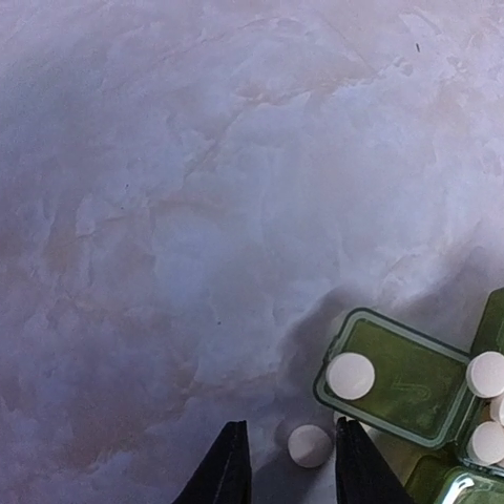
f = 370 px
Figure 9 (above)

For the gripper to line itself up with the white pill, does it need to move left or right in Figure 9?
right

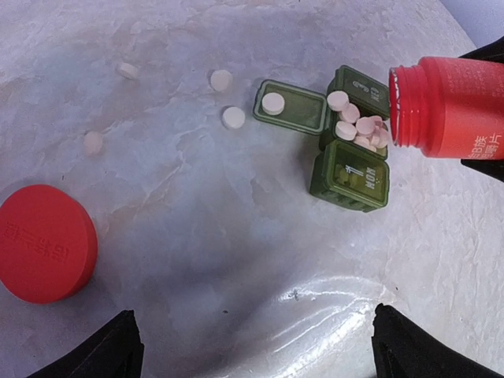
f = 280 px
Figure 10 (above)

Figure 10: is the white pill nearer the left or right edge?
right

